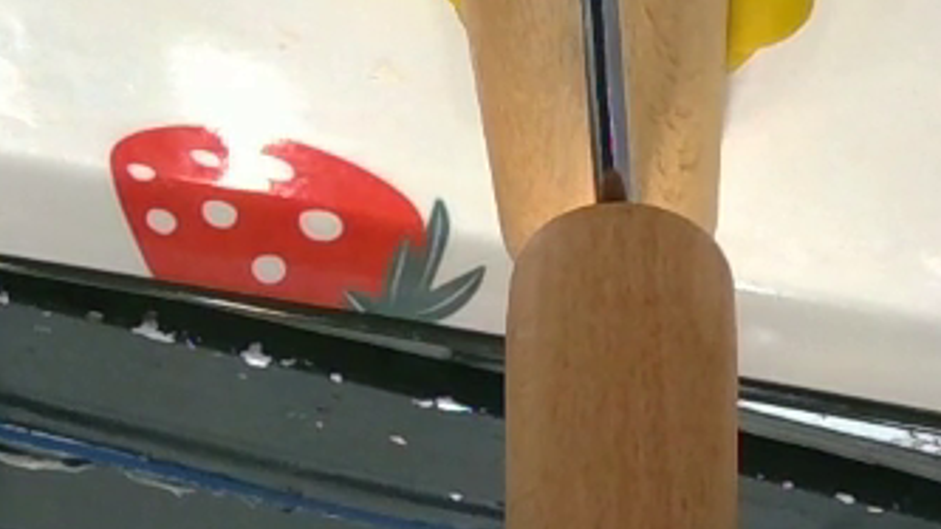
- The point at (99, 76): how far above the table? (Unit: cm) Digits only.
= 0.0
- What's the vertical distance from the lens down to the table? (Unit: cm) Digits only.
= 19.2
